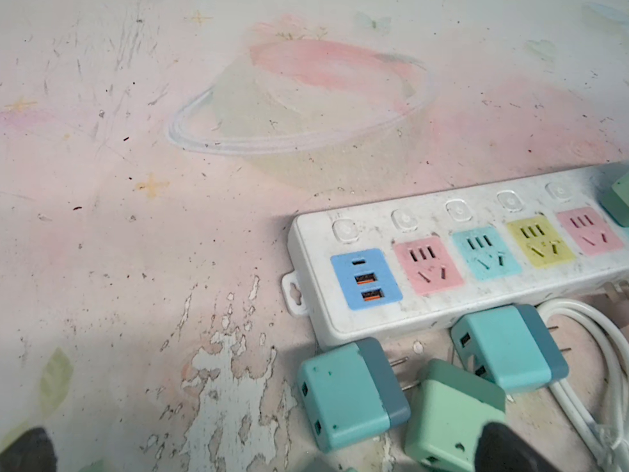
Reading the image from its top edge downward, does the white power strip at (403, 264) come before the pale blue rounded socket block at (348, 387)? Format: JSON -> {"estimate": "yes"}
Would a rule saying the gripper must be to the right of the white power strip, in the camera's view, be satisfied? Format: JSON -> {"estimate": "no"}
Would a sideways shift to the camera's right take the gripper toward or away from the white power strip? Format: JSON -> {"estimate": "toward"}
